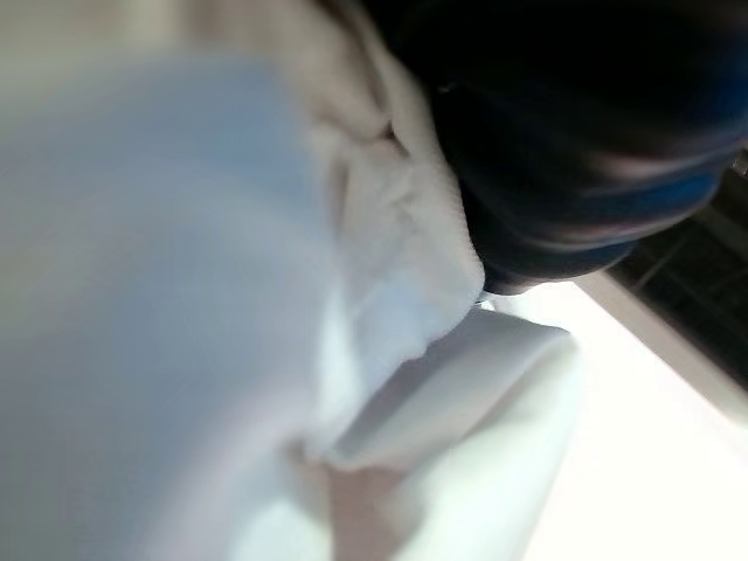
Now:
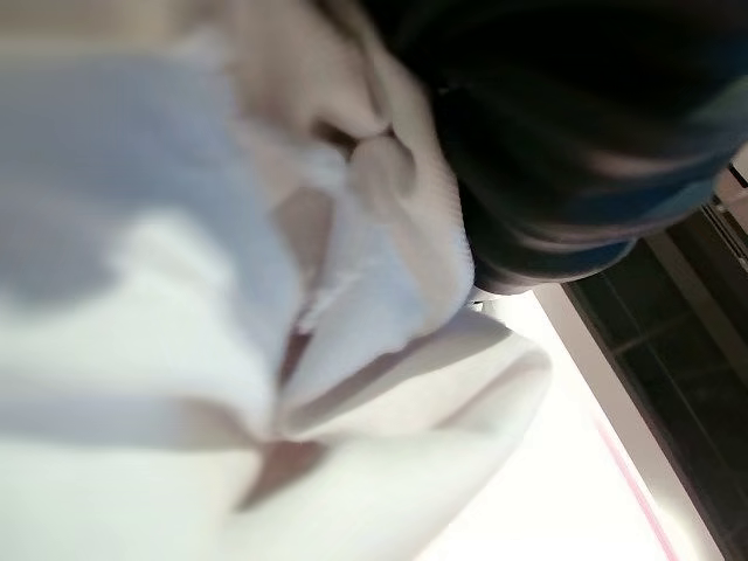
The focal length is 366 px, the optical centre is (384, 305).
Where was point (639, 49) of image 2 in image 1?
on the gripper
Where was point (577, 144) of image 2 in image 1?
on the gripper
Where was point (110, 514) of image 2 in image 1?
out of view
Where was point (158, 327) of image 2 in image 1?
out of view
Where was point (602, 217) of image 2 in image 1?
on the gripper
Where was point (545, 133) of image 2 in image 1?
on the gripper
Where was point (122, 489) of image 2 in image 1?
out of view
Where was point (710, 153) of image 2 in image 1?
on the gripper
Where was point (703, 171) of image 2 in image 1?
on the gripper
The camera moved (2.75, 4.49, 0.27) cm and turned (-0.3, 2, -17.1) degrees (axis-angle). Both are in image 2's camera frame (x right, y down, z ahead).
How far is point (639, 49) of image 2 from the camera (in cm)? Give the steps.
Same point in image 1: it moves with the camera, so can't triangulate
Depth by eye ≈ 4.2 cm
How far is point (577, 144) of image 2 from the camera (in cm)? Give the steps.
Same point in image 1: it moves with the camera, so can't triangulate
Depth by eye ≈ 5.2 cm
